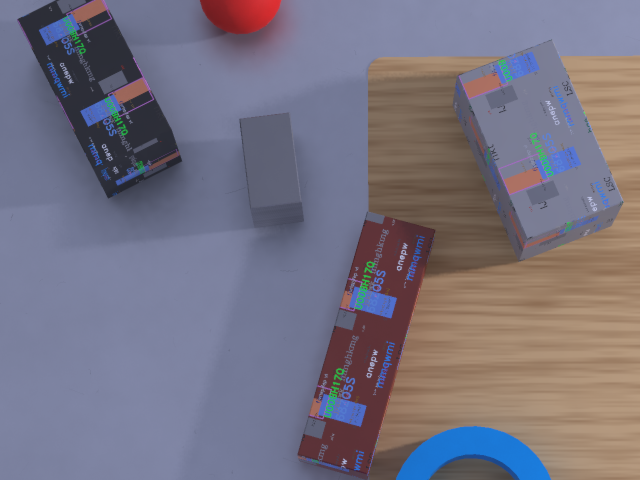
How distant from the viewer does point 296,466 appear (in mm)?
1440

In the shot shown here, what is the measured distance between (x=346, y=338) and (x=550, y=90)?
0.224 meters

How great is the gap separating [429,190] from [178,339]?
0.695 ft

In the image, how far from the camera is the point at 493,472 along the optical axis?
56.50 inches

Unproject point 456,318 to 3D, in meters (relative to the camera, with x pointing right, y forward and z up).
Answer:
(0.098, 1.460, -0.056)

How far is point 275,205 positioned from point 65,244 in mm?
167

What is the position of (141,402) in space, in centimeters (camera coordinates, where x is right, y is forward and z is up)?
(-12.7, 145.2, -11.6)

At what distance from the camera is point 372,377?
1413 millimetres

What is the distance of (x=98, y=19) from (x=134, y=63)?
1.64 inches

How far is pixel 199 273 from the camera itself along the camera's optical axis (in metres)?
1.473

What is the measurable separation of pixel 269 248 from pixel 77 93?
18.1cm

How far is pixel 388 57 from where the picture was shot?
1505 millimetres

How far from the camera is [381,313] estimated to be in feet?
4.669

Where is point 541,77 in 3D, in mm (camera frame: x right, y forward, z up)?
(155, 1422, 114)

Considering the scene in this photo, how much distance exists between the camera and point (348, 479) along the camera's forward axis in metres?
1.437

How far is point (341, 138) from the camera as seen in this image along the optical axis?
1.493 meters

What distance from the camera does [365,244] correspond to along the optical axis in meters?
1.434

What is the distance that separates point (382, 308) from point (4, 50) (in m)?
0.348
